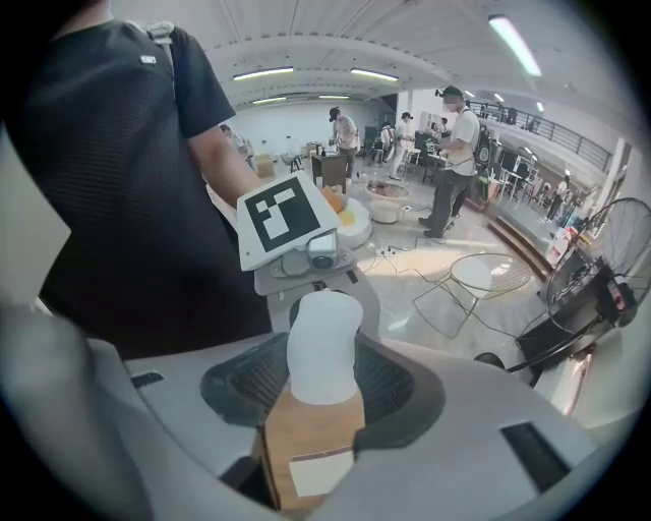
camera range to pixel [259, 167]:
15.7 feet
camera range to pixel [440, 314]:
3.7 feet
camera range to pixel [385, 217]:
6.8 feet
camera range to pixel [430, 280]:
4.6 feet
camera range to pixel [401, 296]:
4.3 feet
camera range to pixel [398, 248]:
5.8 feet
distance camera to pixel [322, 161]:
8.1 feet
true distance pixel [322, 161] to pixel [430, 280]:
8.2 feet
